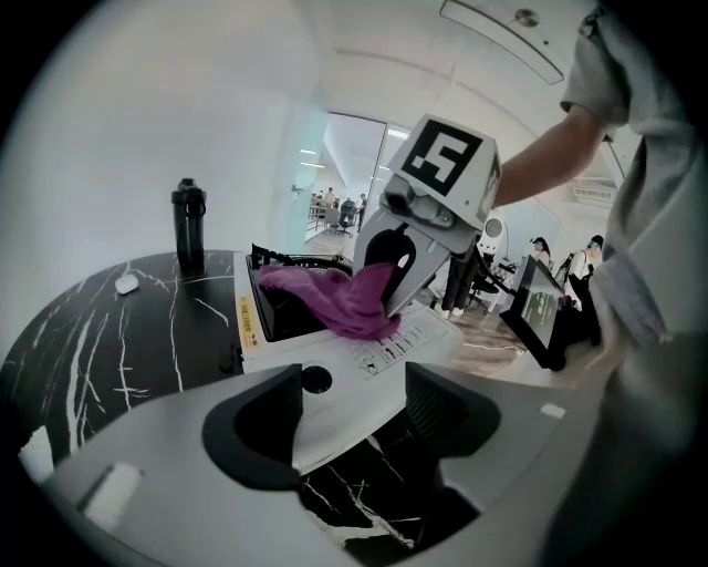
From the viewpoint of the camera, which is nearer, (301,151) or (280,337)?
(280,337)

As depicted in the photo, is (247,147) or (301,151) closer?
(247,147)

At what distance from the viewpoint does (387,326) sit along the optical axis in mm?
162

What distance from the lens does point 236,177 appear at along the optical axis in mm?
916

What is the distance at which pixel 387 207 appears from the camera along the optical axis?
0.544ft

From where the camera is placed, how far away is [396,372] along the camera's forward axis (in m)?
0.13

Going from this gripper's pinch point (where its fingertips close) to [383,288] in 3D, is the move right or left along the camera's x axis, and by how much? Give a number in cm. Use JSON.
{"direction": "right", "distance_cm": 2.2}

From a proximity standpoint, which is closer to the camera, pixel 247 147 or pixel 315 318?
pixel 315 318

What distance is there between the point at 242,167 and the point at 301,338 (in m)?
1.42

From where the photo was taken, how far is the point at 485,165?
83 millimetres

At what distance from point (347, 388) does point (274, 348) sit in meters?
0.07

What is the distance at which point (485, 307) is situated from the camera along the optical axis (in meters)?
2.53

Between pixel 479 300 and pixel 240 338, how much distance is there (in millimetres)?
3506

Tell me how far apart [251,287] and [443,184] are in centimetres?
23.2

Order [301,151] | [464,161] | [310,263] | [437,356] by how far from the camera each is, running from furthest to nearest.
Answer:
1. [301,151]
2. [310,263]
3. [437,356]
4. [464,161]

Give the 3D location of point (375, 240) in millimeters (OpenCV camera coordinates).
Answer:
(25, -50, 184)

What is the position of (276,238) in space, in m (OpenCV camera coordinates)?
(-0.871, -0.522, 1.756)

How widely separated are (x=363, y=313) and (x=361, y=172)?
3.22m

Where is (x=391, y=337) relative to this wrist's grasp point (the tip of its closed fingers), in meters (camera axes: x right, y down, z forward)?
(0.033, 0.003, 0.062)

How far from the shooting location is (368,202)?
2856 millimetres

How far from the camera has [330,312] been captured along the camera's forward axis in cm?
15.2

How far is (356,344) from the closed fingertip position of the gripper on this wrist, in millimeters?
41

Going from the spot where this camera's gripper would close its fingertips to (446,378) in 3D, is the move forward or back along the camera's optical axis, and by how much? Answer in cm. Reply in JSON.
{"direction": "back", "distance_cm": 5.0}

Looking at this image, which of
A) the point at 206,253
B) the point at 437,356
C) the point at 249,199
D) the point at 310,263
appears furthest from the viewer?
the point at 249,199

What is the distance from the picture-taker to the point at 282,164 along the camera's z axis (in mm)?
1369

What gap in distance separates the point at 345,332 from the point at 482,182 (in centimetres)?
16.6

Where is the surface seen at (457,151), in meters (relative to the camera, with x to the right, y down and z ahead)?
(0.078, -0.099, 0.092)
